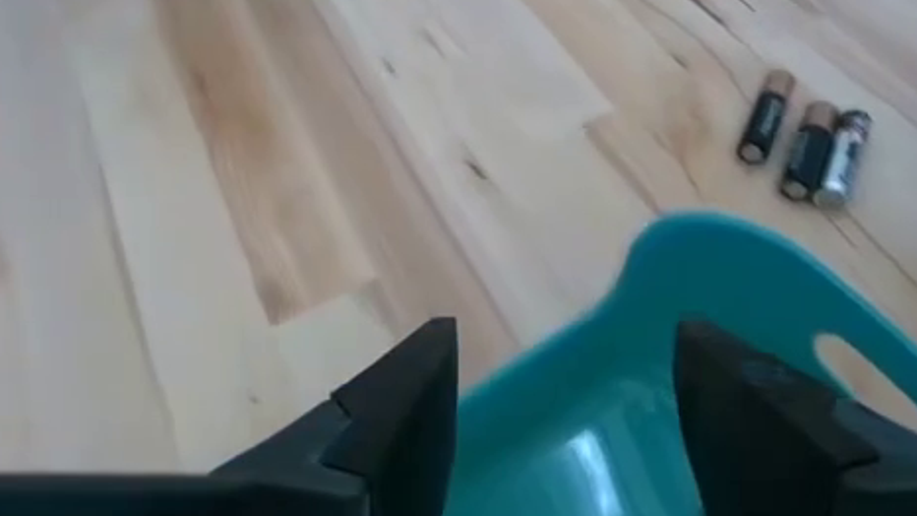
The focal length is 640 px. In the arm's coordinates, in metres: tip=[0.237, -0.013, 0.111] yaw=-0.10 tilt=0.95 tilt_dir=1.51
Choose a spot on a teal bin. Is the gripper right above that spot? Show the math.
Teal bin: pixel (575, 513)
Spot straight below the gripper: (552, 493)
Offset right in the picture ≈ 0.007 m
Offset up in the picture ≈ -0.006 m
Picture right, in the arm's axes = (cos(yaw), sin(yaw)) = (cos(-0.10), sin(-0.10)) = (0.995, -0.100)
Picture up, in the arm's axes = (-sin(yaw), cos(yaw)) = (0.100, 0.995)
Move = offset right * picture right + offset up * picture up = 0.007 * (0.995, -0.100) + (-0.006) * (0.100, 0.995) = (0.006, -0.007) m
New position = tip + move = (0.237, -0.013) + (0.006, -0.007) = (0.243, -0.020) m
Distance to move = sqrt(0.006^2 + (-0.007)^2) = 0.009 m
Lined up (within 0.02 m)? 0.009 < 0.02, so yes
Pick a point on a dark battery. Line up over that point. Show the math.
Dark battery: pixel (815, 134)
Spot straight below the gripper: (552, 493)
Offset right in the picture ≈ 0.116 m
Offset up in the picture ≈ 0.139 m
Picture right, in the arm's axes = (cos(yaw), sin(yaw)) = (cos(-0.10), sin(-0.10)) = (0.995, -0.100)
Picture up, in the arm's axes = (-sin(yaw), cos(yaw)) = (0.100, 0.995)
Move = offset right * picture right + offset up * picture up = 0.116 * (0.995, -0.100) + 0.139 * (0.100, 0.995) = (0.129, 0.127) m
New position = tip + move = (0.237, -0.013) + (0.129, 0.127) = (0.366, 0.114) m
Distance to move = sqrt(0.129^2 + 0.127^2) = 0.181 m
Lined up already (within 0.02 m)? 0.181 >= 0.02, so no
